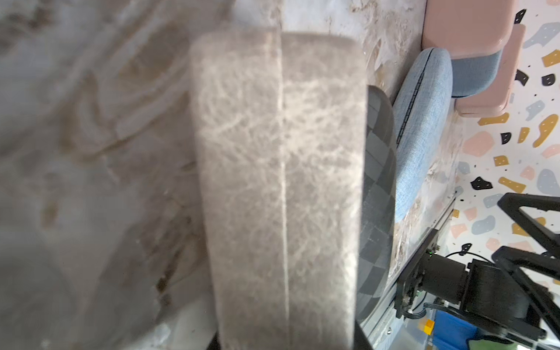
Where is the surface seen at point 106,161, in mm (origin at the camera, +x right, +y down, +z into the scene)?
(-51, -4, 76)

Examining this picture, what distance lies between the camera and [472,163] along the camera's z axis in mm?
586

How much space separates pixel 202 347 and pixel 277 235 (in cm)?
8.8

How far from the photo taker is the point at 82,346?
0.261 feet

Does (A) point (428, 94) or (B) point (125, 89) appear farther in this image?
(A) point (428, 94)

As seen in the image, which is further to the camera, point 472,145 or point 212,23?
point 472,145

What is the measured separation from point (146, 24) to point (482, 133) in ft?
2.34

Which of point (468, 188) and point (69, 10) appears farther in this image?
point (468, 188)

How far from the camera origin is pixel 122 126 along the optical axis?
0.08 meters

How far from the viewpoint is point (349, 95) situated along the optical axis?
5.3 cm

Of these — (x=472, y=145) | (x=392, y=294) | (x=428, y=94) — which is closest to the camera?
(x=428, y=94)

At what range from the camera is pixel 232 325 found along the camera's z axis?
65 millimetres

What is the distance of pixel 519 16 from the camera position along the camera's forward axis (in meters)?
0.50

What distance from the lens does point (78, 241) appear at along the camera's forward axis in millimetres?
74

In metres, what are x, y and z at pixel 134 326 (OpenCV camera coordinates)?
(-0.052, 0.050, 0.090)

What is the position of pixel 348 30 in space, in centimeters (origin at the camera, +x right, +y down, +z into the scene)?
(4.2, -8.3, 15.2)

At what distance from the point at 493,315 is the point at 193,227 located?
16.91 inches

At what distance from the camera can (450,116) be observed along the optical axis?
1.348 feet

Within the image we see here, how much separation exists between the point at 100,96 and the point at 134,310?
0.07 metres

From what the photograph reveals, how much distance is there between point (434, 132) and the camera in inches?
7.94

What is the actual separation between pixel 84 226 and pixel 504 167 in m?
0.75

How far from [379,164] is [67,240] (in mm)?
132

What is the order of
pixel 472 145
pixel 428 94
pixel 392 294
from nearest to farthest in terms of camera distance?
1. pixel 428 94
2. pixel 392 294
3. pixel 472 145
